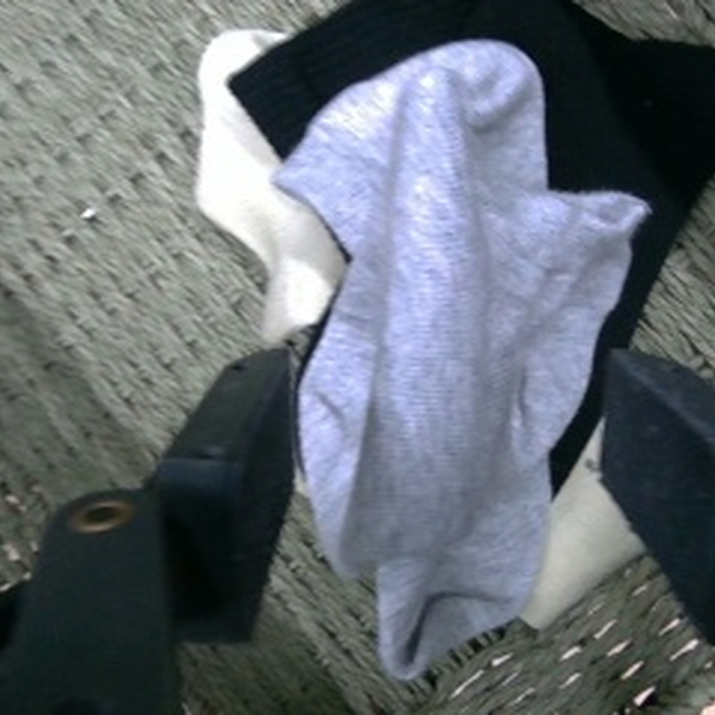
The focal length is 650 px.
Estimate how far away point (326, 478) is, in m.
0.140
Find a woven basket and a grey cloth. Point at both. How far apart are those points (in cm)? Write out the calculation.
Woven basket: pixel (10, 293), depth: about 20.8 cm
Grey cloth: pixel (442, 382), depth: about 13.6 cm
Offset in the image plane: about 13.6 cm
Depth offset = 20.8 - 13.6 = 7.2 cm
Distance = sqrt(offset in the image plane^2 + depth offset^2) = sqrt(13.6^2 + 7.2^2) = 15.4 cm
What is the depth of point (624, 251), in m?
0.150
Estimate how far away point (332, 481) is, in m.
0.139
